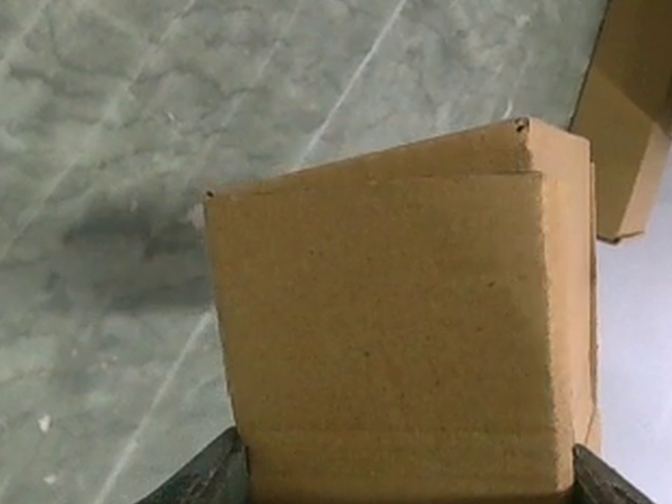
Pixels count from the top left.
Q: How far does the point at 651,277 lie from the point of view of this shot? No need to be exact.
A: about 69 cm
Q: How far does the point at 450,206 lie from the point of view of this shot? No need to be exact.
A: about 11 cm
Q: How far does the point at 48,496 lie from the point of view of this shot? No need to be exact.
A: about 22 cm
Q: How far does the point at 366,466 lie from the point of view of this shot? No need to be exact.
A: about 13 cm
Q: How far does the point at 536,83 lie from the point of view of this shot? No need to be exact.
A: about 45 cm
